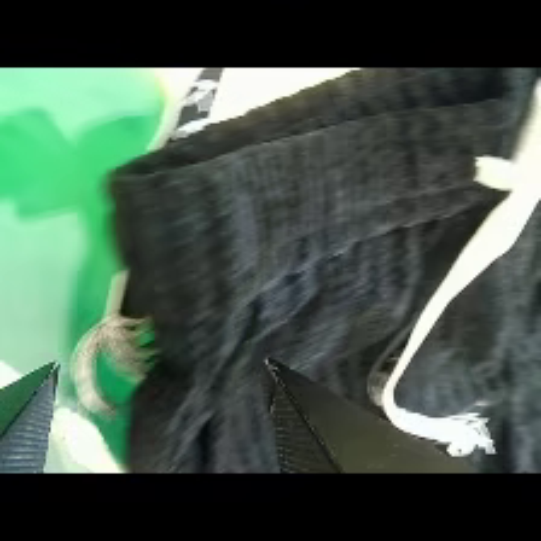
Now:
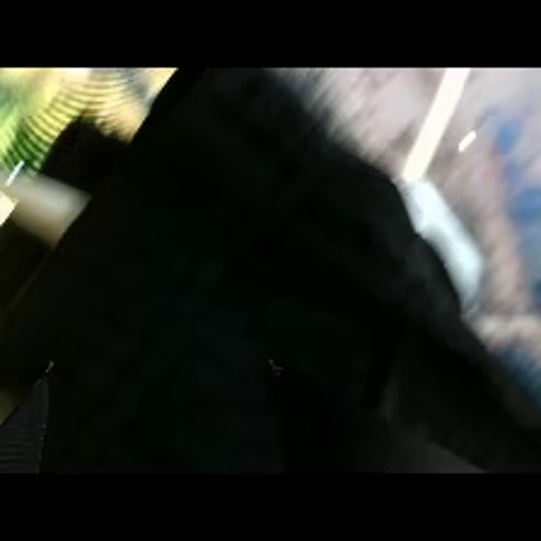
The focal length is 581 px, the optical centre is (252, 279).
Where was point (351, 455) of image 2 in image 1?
on the gripper
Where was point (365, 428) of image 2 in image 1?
on the gripper
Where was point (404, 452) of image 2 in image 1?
on the gripper
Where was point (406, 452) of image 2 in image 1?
on the gripper
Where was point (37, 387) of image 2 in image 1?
on the gripper
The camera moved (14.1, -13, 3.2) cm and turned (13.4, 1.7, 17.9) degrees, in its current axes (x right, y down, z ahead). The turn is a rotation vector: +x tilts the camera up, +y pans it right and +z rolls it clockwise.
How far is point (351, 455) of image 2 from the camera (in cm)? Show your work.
Same point in image 1: it moves with the camera, so can't triangulate
Depth ~ 11.2 cm
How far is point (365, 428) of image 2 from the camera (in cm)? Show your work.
Same point in image 1: it moves with the camera, so can't triangulate
Depth ~ 11.8 cm
